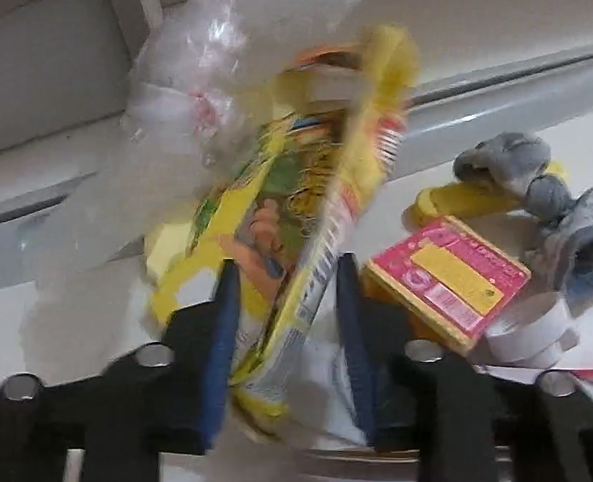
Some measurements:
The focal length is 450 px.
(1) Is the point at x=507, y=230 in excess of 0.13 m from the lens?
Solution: yes
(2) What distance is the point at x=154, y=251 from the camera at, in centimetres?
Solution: It's roughly 17.2 cm from the lens.
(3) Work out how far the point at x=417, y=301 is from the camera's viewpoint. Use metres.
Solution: 0.132 m.
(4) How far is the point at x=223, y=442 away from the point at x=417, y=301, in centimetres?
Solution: Approximately 8.0 cm.
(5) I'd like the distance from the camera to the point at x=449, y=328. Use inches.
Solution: Its depth is about 4.9 in.
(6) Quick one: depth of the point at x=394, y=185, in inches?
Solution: 7.7 in from the camera.
